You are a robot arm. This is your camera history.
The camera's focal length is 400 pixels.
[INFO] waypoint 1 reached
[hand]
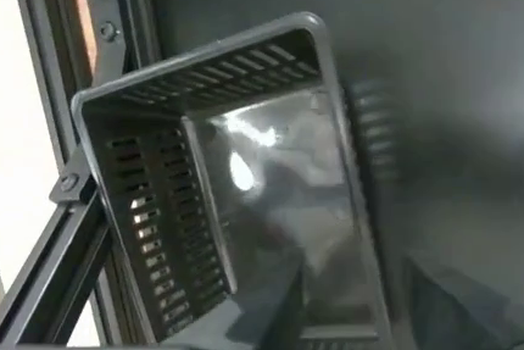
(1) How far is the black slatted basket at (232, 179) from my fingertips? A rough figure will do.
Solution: 12 cm
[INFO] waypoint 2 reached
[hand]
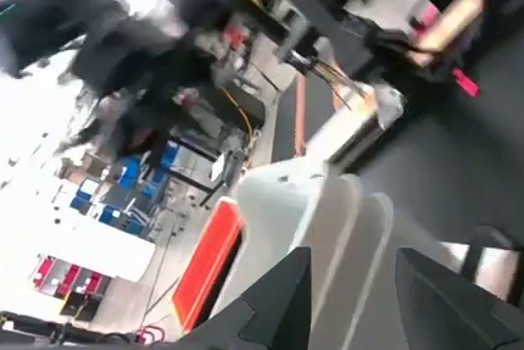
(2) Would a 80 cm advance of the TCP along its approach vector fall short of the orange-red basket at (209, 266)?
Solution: no
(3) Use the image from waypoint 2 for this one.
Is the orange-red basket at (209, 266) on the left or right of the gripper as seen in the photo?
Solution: left
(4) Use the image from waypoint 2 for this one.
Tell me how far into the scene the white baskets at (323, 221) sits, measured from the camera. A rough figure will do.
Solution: 18 cm
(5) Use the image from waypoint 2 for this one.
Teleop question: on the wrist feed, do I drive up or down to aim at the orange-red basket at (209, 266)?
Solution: down
